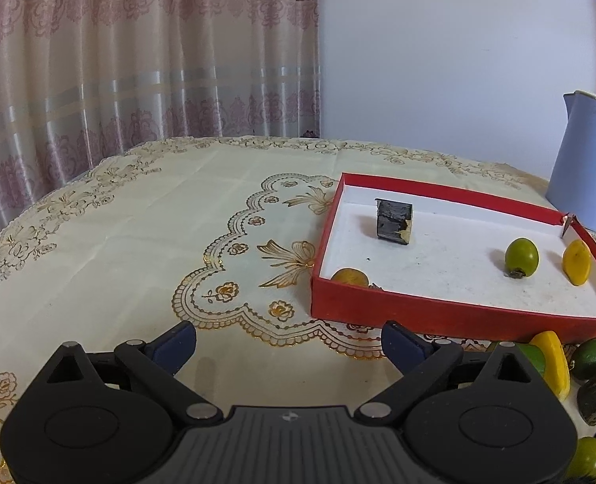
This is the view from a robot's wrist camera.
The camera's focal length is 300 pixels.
Depth ordering question: point <389, 168> in front of point <421, 60> relative to the camera?
a. Yes b. No
a
Depth ordering question: point <330, 347> in front of point <460, 149> relative to the camera?
a. Yes b. No
a
Depth ordering question: point <418, 316> in front of point <446, 121> relative to the camera?
a. No b. Yes
b
Straight-line distance, point <419, 85> to point <460, 149>?
a. 154 mm b. 303 mm c. 594 mm
b
distance from camera to point <419, 85>?
a. 623 mm b. 400 mm c. 973 mm d. 1518 mm
c
Could you work out the distance between point <330, 347> and point <418, 316>?
a. 56 mm b. 98 mm
a
